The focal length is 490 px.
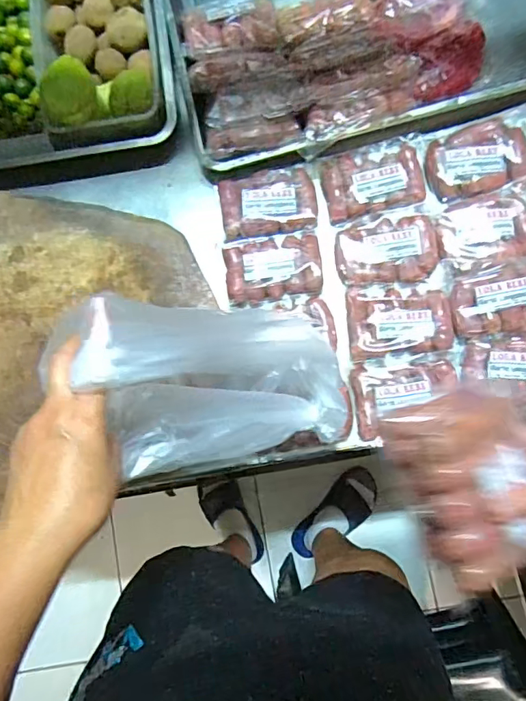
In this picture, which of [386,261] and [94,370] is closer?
[94,370]

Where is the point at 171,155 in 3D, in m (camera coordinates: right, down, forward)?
(-0.132, -0.282, 0.704)

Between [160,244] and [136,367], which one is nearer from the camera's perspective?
[136,367]

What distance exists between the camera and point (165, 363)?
1.219 feet

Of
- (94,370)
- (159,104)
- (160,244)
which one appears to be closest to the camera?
(94,370)

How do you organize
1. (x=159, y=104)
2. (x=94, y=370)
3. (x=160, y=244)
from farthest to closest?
1. (x=159, y=104)
2. (x=160, y=244)
3. (x=94, y=370)

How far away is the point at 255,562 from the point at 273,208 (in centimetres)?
91.0

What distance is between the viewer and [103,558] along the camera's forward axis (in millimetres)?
1241

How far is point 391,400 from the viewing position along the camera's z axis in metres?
0.607

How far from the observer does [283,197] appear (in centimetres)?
65.4

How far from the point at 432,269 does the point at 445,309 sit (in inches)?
2.26

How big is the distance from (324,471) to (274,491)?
5.51 inches

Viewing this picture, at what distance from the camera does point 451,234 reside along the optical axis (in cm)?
63.4

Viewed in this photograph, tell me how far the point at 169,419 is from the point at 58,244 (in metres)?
0.320

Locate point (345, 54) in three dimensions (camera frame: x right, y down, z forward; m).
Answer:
(0.105, -0.376, 0.619)

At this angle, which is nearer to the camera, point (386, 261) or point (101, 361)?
point (101, 361)

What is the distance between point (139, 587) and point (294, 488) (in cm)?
67.7

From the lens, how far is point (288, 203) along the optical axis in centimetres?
65.1

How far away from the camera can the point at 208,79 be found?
2.113 feet

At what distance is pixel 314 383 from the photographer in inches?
20.98

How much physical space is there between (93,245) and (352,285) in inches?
13.01

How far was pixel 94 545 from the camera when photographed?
48.64 inches

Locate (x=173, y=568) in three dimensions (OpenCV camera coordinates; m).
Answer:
(-0.119, 0.290, 0.647)
